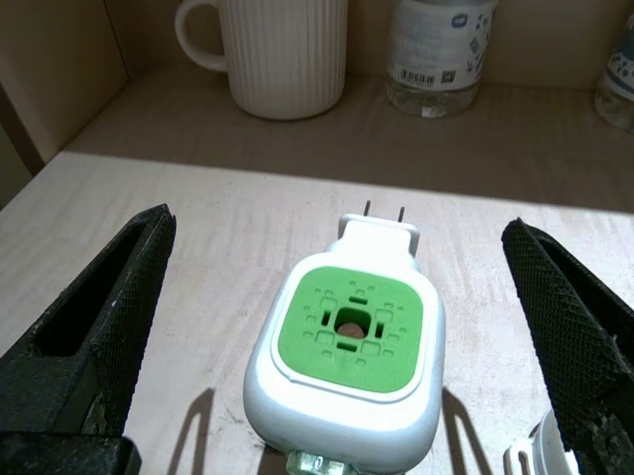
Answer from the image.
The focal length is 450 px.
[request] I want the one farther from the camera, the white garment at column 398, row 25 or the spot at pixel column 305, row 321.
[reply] There isn't a white garment in this view.
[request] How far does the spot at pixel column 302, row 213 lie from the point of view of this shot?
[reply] 274 mm
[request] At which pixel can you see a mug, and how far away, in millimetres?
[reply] column 280, row 46, 302 mm
